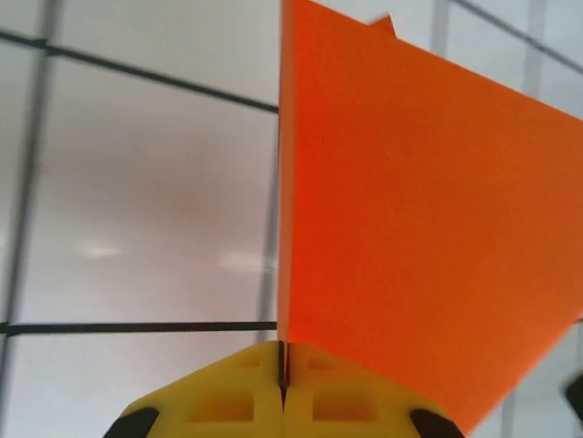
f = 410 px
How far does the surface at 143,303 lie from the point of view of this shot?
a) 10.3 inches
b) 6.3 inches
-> b
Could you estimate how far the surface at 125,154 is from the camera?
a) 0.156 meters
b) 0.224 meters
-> a
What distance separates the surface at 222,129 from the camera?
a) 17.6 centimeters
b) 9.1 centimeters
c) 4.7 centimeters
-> a
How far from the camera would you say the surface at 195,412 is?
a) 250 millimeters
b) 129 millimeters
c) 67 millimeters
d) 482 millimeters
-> c
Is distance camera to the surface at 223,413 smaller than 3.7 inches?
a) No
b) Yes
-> b
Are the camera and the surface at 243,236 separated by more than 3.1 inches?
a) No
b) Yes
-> b
